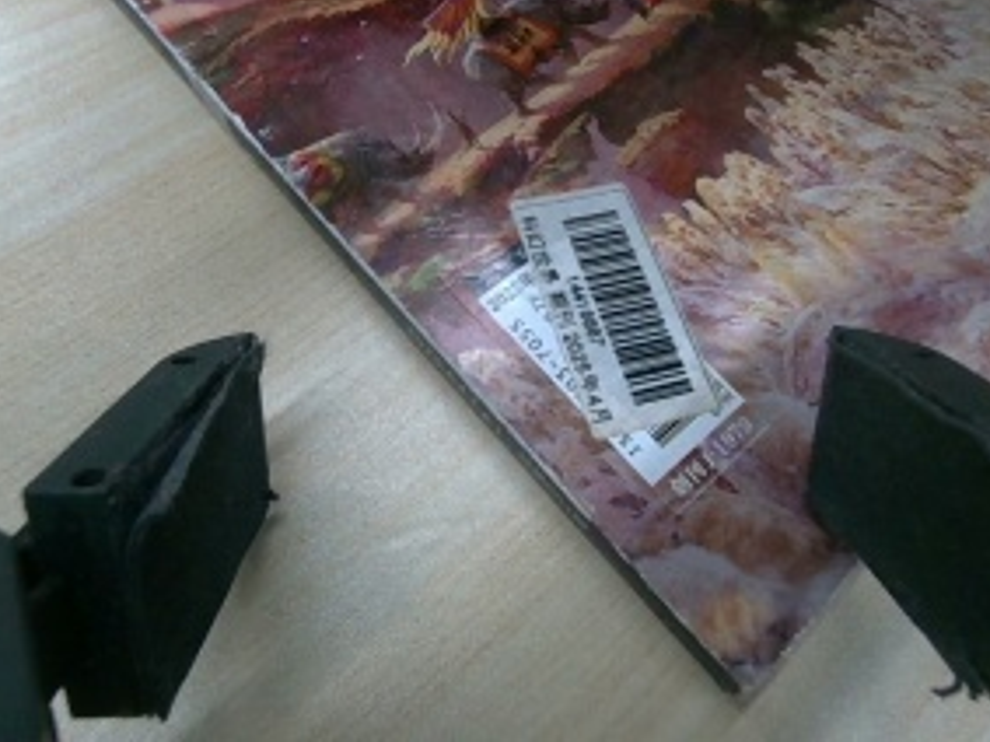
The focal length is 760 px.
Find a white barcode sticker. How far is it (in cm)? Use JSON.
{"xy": [631, 355], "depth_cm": 10.8}
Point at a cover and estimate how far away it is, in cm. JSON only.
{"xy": [809, 117], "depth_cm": 13.2}
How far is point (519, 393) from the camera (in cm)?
10.5
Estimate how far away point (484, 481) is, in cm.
10.5
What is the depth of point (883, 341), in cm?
8.4
